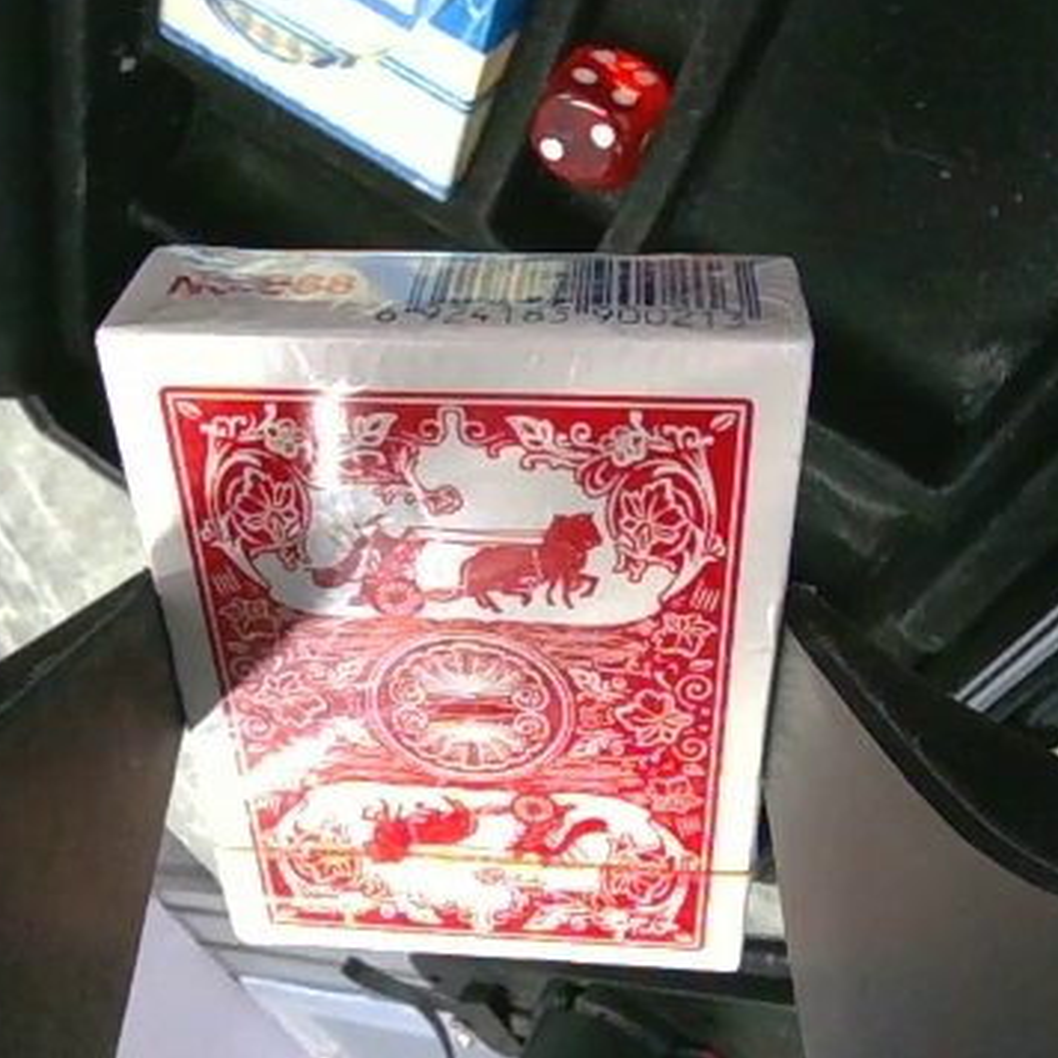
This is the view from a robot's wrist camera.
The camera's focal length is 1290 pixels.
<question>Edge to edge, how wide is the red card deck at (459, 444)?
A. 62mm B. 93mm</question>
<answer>A</answer>
